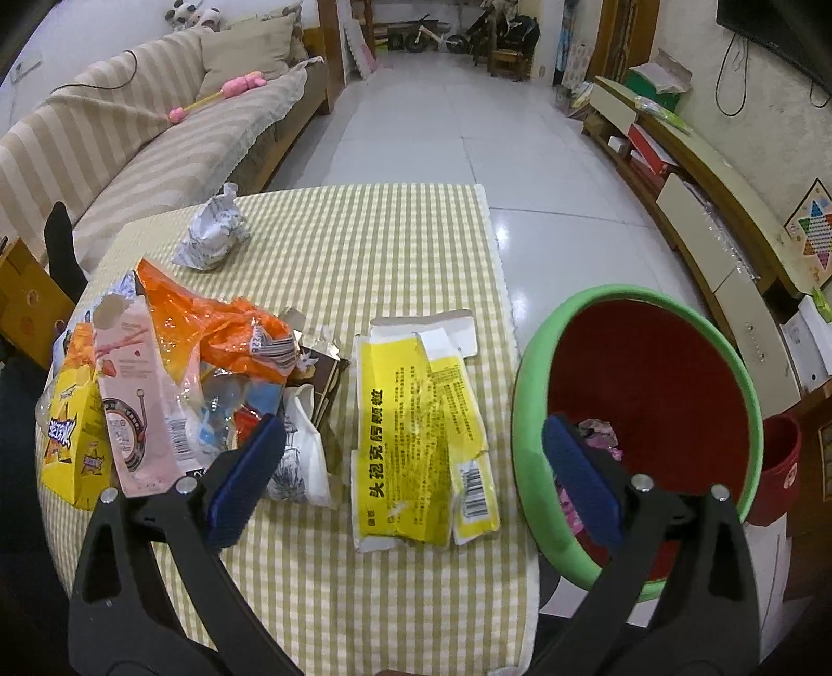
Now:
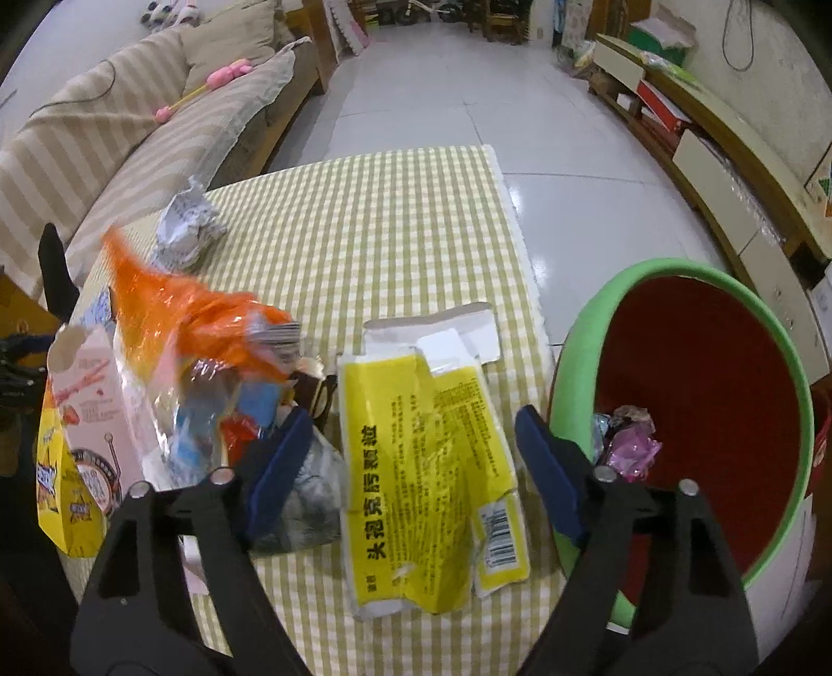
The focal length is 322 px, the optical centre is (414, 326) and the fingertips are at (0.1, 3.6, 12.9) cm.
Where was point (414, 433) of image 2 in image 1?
[412, 394]
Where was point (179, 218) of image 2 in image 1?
[212, 218]
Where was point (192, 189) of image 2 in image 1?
[227, 194]
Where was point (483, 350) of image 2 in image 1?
[465, 346]
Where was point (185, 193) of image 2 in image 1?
[220, 196]
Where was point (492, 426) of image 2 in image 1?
[469, 402]
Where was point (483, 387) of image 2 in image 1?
[463, 373]
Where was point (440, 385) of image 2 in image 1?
[431, 366]
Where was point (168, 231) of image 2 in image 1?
[202, 228]
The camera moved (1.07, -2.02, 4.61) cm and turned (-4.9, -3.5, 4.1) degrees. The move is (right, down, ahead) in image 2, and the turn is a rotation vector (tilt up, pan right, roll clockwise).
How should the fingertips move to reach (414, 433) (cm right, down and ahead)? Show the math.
In image 1: (412, 394)
Lens distortion: small
With the camera's turn undone = (412, 394) rotated by (4.9, 3.5, -4.1) degrees = (435, 365)
Parallax in y = 365 − 433 = -68 px
Pixels from centre = 365 − 326 = 39 px
Depth = (focal length × move down − pixels from centre × move ahead) / parallax = (322 × (-2.02) − 39 × 4.61) / (-68) = (-650.44 − 179.79) / (-68) = -830.23 / (-68) = 12.2 cm
Right of the camera = (x − centre x) × depth / focal length = (414 − 414) × 12.2 / 322 = 0.0 cm
Down from the camera = (y − centre y) × depth / focal length = (433 − 326) × 12.2 / 322 = 4.1 cm
Offset = (right, down, depth) − fingertips = (0.0, 4.1, 12.2) − (0.1, 3.6, 12.9) = (-0.1, 0.5, -0.7) cm
If I closed now, would that point be between the fingertips? yes
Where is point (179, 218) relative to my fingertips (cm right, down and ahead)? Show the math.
In image 1: (212, 218)
Lens distortion: too large to triangulate
Estimated depth ≈ 19.2 cm
Right of the camera ≈ -18.5 cm
Down from the camera ≈ -8.5 cm
Offset = (right, down, depth) − fingertips = (-18.5, -8.5, 19.2) − (0.1, 3.6, 12.9) = (-18.6, -12.1, 6.3) cm
If I closed now, would that point be between the fingertips? no
